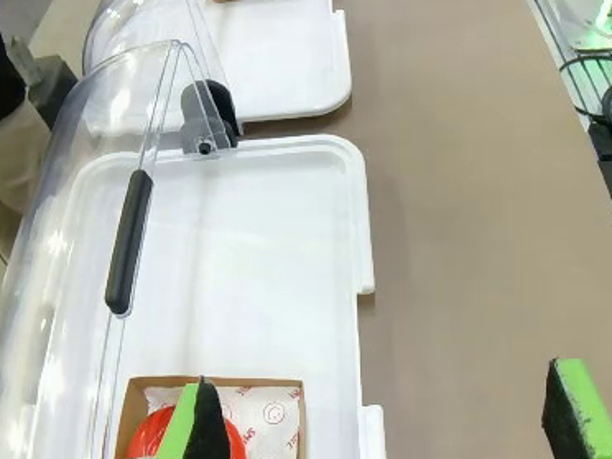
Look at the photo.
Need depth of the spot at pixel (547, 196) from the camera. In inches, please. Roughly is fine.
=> 22 in
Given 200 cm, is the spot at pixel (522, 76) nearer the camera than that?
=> yes
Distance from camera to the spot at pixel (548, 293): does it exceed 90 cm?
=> no
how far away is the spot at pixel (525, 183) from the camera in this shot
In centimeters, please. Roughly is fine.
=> 56 cm
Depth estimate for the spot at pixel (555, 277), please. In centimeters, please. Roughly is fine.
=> 50 cm
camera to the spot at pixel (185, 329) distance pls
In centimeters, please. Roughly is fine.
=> 51 cm
